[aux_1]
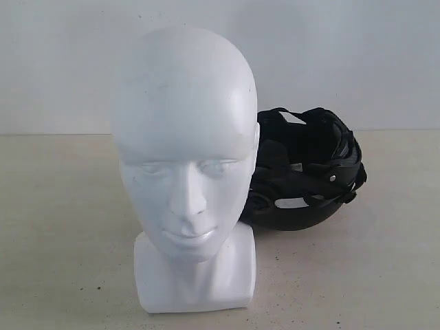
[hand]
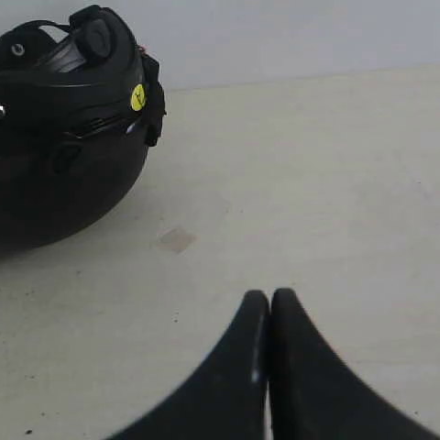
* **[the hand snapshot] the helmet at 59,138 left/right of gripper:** left
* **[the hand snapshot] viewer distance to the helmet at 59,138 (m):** 0.297
